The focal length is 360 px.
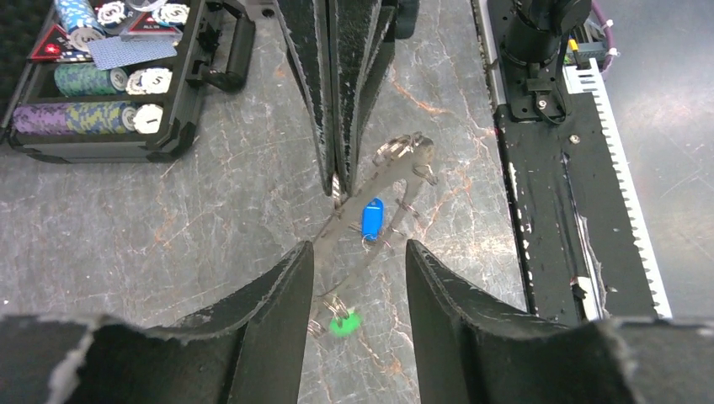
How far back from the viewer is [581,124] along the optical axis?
420mm

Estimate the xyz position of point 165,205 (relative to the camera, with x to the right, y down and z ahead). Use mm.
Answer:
(-238, 3, 436)

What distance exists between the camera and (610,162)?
403 millimetres

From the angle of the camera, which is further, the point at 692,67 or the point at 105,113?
the point at 692,67

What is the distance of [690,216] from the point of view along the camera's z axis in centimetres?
37.7

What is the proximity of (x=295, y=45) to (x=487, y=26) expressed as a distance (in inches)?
17.16

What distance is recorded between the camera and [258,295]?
3.59 inches

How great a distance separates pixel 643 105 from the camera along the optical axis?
16.68 inches

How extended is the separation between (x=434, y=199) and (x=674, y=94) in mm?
313

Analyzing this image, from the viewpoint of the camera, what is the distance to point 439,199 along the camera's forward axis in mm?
409

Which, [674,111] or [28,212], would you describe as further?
[28,212]

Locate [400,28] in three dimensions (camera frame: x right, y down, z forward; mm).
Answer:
(17, -81, 167)

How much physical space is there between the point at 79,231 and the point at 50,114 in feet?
0.455

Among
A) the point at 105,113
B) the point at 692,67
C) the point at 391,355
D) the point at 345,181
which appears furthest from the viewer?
the point at 692,67

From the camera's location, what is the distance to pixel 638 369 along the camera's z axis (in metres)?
0.030

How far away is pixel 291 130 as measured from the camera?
455mm

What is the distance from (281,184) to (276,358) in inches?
14.26

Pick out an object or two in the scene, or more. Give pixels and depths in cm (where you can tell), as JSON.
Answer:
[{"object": "blue key", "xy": [370, 217]}, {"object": "green key", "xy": [341, 324], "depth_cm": 37.4}, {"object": "keyring", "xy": [391, 172]}]
